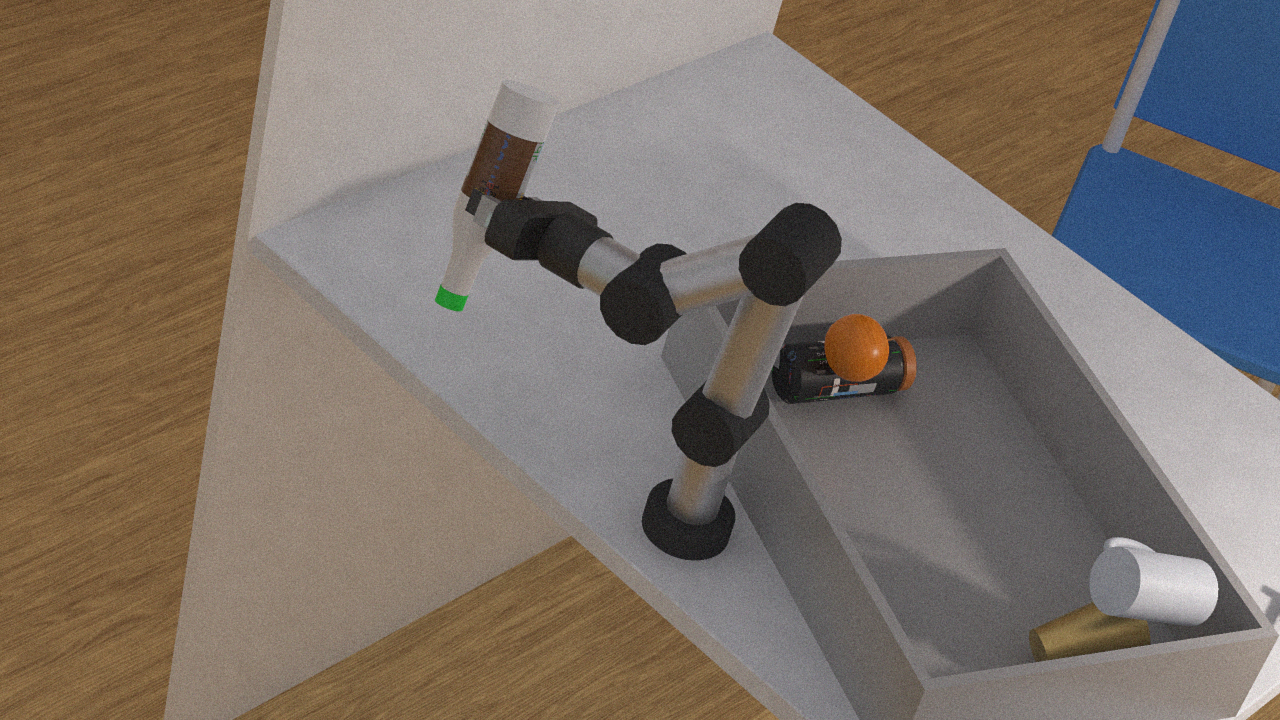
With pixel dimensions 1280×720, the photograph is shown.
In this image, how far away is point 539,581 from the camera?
12.537ft

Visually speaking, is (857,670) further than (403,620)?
No

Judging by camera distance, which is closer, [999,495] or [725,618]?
[725,618]

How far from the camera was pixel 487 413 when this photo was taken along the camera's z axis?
2.752 m

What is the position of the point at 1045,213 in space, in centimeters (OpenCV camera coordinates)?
(74.3, -26.8, 482.0)

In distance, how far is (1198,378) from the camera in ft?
10.060

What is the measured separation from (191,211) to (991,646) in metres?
2.042

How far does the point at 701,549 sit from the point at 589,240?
0.349 meters

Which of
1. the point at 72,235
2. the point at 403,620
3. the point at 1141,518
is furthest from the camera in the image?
the point at 72,235

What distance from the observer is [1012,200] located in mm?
4829

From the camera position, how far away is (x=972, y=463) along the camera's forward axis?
285.6 cm

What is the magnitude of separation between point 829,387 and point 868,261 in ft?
0.510

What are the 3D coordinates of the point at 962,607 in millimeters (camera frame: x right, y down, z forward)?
(329, 252, 2680)

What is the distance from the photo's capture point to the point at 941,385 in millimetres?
2947

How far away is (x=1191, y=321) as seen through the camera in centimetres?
386.2

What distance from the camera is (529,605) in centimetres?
378.0

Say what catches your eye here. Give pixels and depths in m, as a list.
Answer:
- bottle (496, 178): 2.555 m
- jar (820, 382): 2.833 m

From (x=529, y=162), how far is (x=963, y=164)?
243.4cm
